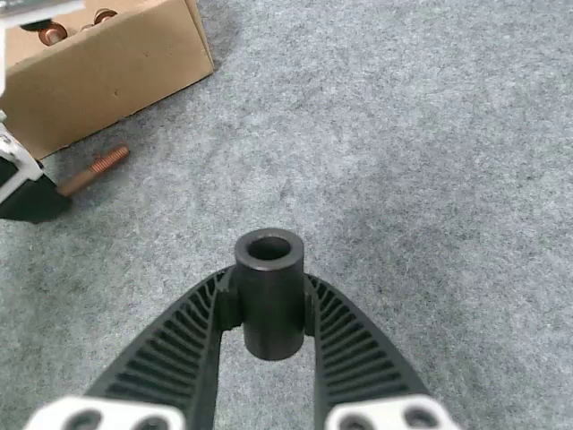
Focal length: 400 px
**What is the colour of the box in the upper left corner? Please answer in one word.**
Brown

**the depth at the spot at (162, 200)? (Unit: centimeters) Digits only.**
26.3

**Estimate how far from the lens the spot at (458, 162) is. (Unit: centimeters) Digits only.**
24.9

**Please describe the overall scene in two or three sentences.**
A gripper with two dark ribbed fingers holds a black hollow cylinder above a grey, felt-like surface. In the upper left is an open brown box containing some copper-coloured items. Near the box, a copper-coloured threaded rod is partly visible beside another black and white device.

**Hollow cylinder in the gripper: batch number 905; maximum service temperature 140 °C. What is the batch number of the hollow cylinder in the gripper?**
Batch number 905

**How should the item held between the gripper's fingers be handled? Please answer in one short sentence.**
Grip it firmly by its outer sides and keep it upright, leaving the opening at the top clear.

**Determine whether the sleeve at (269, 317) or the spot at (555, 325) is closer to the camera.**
sleeve at (269, 317)

